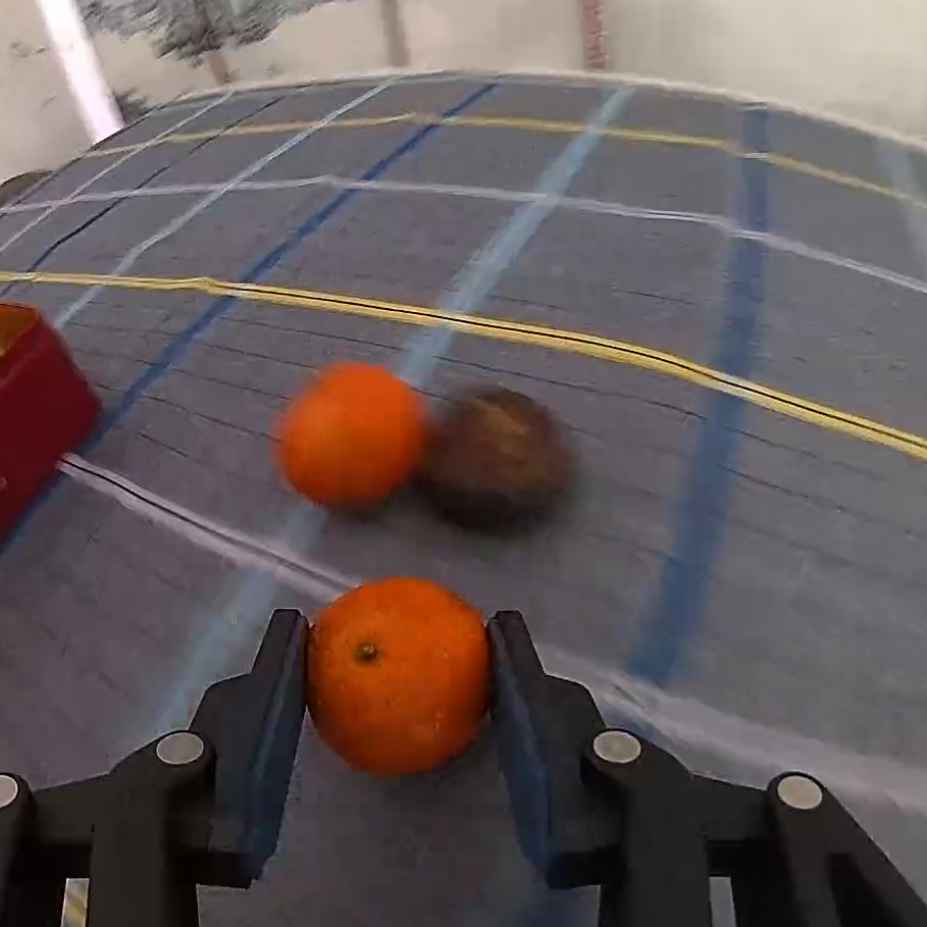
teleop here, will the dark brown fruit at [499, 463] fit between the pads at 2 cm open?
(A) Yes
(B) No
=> B
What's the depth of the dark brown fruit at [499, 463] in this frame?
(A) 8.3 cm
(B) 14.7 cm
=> B
